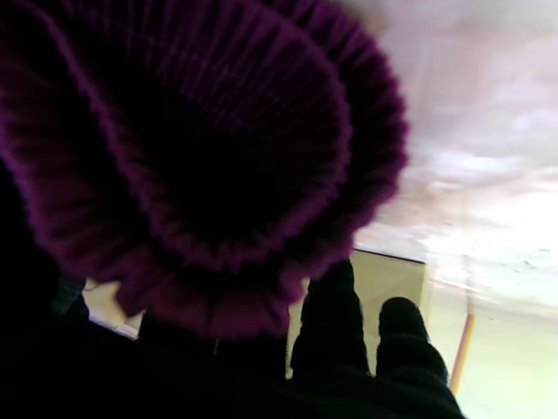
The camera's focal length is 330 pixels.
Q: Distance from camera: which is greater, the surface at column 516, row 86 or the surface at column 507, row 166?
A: the surface at column 507, row 166
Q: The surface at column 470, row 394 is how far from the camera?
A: 554 millimeters
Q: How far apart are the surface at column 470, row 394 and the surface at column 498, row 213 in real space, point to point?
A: 549 millimeters
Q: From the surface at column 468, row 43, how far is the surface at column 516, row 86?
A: 16 millimeters
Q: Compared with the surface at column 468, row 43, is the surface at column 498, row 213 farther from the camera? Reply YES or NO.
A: YES
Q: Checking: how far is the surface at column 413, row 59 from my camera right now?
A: 66 millimeters
